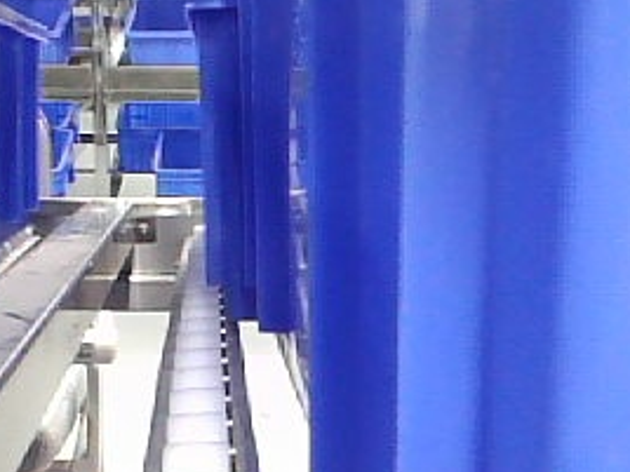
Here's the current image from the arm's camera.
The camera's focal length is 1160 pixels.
Give me the depth of the spot at (539, 344). A rough figure will do.

138 mm.

what is distance between the spot at (553, 407) and the spot at (483, 428)
A rough figure will do.

30 mm.

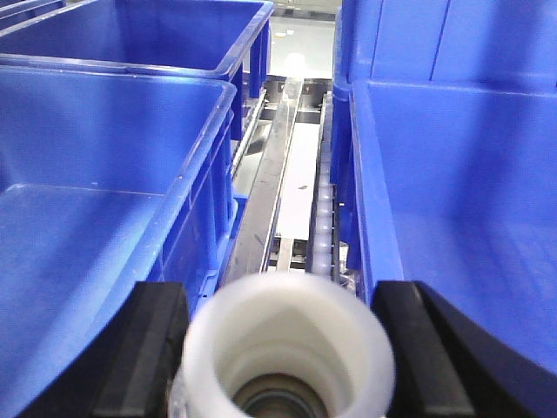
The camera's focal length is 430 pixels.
Give me the depth of the spot at (150, 213). A rough figure will do.

525 mm.

what is distance between the spot at (445, 254) and the spot at (343, 57)
A rough figure will do.

267 mm.

